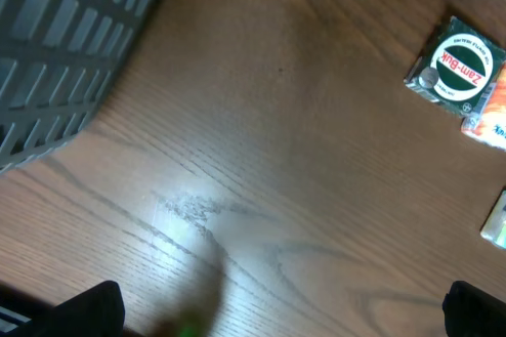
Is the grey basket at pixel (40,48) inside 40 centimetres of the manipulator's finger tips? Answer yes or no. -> Yes
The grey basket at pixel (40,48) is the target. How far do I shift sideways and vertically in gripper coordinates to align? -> Left: 12.1 centimetres; up: 6.1 centimetres
